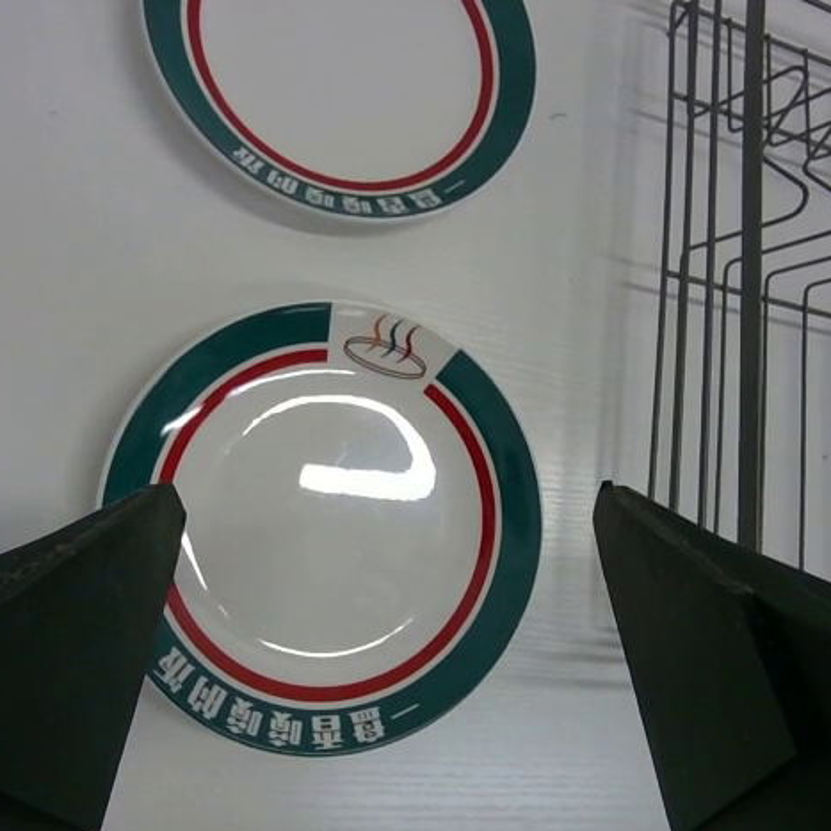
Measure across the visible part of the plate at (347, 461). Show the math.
True size: about 19.8 cm
Edge pixels: (269, 311), (390, 741)
Apparent size = sqrt((390 - 269)^2 + (741 - 311)^2) = 447 px
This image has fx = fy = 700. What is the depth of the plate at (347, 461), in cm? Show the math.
Distance = focal length * true size / apparent size = 700 * 19.8 / 447 = 31.0 cm
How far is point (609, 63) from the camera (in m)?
0.414
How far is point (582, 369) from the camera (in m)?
0.380
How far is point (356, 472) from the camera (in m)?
0.331
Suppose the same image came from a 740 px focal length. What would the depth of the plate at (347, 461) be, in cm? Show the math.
Distance = focal length * true size / apparent size = 740 * 19.8 / 447 = 32.8 cm
